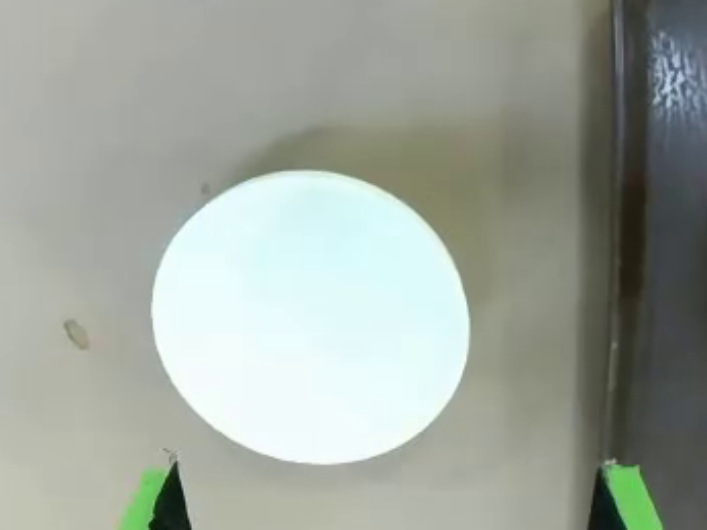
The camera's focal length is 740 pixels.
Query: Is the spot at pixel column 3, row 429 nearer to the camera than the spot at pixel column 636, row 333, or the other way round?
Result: spot at pixel column 636, row 333
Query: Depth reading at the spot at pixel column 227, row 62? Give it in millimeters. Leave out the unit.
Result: 273
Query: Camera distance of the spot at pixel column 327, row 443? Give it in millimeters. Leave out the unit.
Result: 273
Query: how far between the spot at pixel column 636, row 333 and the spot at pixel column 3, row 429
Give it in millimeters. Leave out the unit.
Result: 318
